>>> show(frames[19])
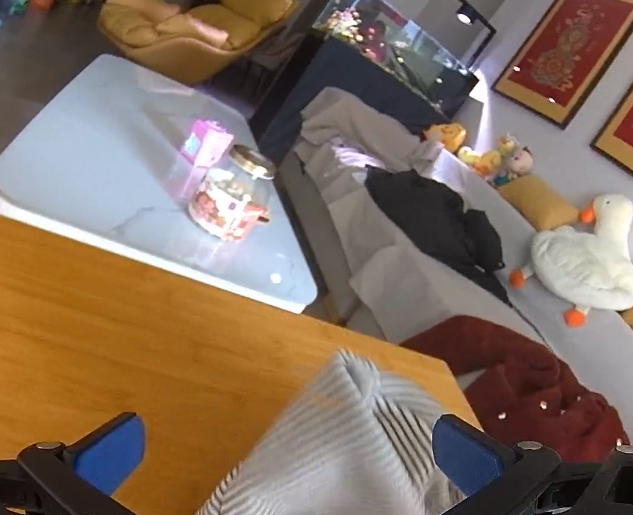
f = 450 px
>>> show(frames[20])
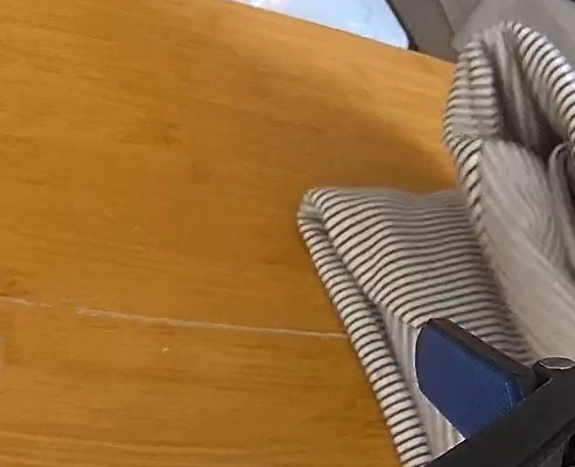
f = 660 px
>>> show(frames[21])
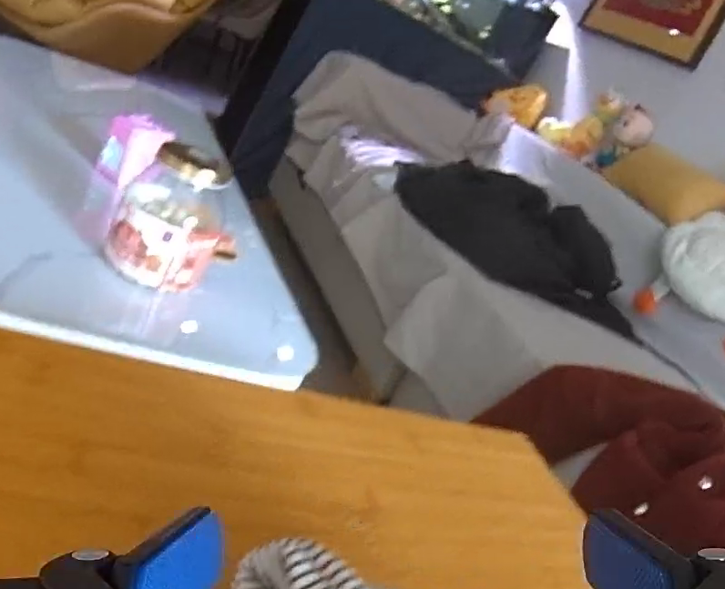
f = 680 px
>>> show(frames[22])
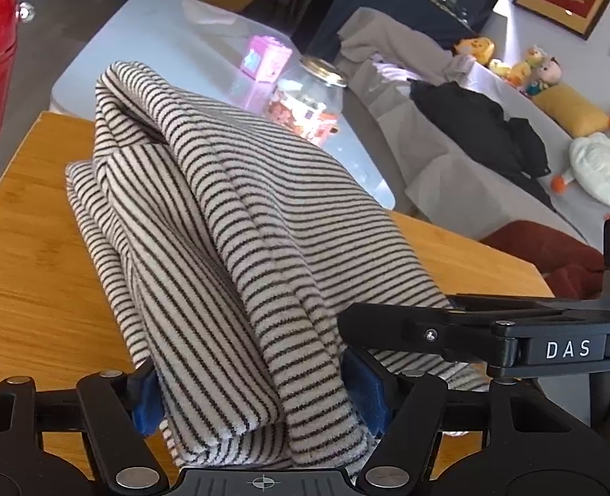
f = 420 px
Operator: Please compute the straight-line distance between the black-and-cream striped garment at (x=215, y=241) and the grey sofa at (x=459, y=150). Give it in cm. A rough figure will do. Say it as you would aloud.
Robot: One hundred thirty-three centimetres
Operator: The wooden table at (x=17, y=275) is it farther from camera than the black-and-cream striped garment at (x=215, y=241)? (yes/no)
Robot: Yes
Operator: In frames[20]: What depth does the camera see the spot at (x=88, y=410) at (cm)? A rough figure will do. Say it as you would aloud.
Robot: Twenty centimetres
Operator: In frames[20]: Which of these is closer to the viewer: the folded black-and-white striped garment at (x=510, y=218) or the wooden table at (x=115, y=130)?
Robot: The folded black-and-white striped garment
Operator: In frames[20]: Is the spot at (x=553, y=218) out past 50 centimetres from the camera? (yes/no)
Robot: No
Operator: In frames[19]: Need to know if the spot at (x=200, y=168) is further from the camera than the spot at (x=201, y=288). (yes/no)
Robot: Yes
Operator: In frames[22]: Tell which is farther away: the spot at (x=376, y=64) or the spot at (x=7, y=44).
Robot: The spot at (x=376, y=64)
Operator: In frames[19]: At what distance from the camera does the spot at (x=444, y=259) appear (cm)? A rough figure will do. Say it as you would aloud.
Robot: One hundred forty-five centimetres
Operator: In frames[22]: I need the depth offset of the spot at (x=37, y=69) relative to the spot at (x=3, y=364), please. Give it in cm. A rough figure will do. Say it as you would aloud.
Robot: One hundred nineteen centimetres
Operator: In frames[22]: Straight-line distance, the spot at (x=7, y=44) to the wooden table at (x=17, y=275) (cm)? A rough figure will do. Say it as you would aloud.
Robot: Forty centimetres
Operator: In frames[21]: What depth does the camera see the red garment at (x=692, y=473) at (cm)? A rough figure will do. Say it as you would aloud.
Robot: Eighty-one centimetres
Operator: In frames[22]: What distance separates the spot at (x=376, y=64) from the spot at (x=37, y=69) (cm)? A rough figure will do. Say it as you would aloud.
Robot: One hundred forty-eight centimetres
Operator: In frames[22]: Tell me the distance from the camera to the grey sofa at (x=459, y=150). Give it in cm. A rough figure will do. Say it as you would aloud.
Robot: One hundred thirty centimetres
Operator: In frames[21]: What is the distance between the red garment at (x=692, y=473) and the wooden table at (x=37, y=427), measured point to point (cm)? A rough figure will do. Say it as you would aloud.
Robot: Eighty centimetres
